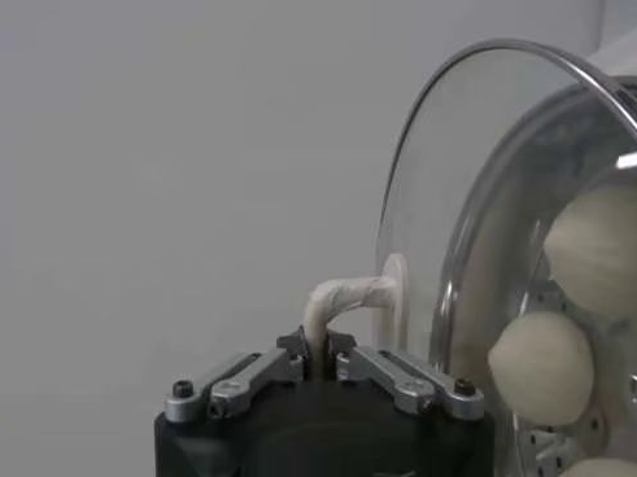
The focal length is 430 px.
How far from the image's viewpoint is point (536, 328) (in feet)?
0.98

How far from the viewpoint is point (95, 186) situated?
0.52m

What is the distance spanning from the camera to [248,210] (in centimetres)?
53.6

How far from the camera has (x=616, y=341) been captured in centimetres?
27.4

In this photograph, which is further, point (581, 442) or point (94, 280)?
point (94, 280)

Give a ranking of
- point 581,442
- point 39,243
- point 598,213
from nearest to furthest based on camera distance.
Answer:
point 598,213
point 581,442
point 39,243

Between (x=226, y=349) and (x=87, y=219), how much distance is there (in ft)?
0.79

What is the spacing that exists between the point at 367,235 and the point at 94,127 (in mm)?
374

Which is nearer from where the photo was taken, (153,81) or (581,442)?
(581,442)

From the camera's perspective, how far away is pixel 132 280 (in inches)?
20.64

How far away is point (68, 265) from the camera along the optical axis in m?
0.52

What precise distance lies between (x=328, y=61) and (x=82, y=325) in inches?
18.10

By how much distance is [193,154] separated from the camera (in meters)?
0.53

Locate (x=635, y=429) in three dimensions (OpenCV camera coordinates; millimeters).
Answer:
(179, 109, 253)

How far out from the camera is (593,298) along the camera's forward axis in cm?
26.3

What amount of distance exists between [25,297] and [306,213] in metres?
0.37

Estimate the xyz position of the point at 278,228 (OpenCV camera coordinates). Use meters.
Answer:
(-0.052, -0.012, 0.539)

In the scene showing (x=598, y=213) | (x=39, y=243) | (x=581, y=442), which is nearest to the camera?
(x=598, y=213)

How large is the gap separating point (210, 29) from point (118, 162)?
206 millimetres

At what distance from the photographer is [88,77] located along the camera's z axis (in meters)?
0.52

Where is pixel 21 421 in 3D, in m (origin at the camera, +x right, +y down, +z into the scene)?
(-0.381, 0.235, 0.515)

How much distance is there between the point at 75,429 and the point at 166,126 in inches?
15.95
